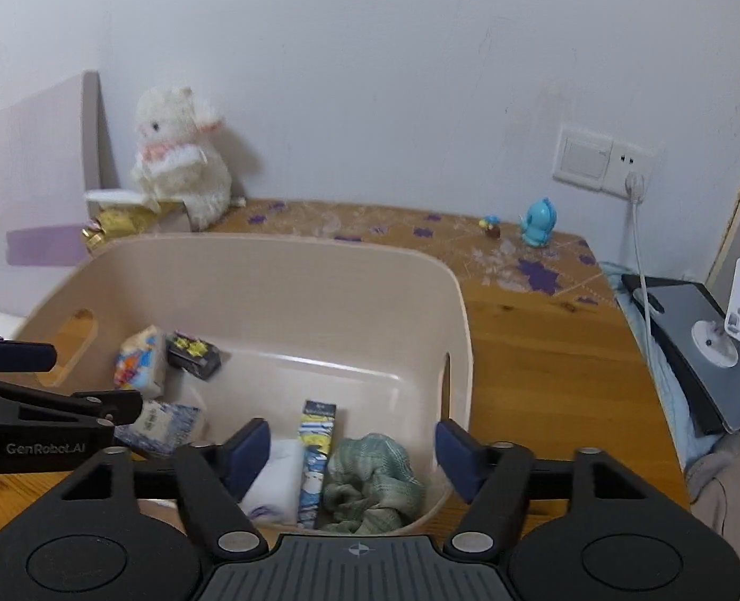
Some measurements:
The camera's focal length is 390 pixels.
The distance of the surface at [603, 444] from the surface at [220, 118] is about 590 millimetres.
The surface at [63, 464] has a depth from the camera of 107 millimetres.
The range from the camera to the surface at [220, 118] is 487 millimetres.
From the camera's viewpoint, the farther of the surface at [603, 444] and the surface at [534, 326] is the surface at [534, 326].
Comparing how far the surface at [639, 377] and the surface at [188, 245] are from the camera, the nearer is the surface at [188, 245].
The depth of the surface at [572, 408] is 312 millimetres.
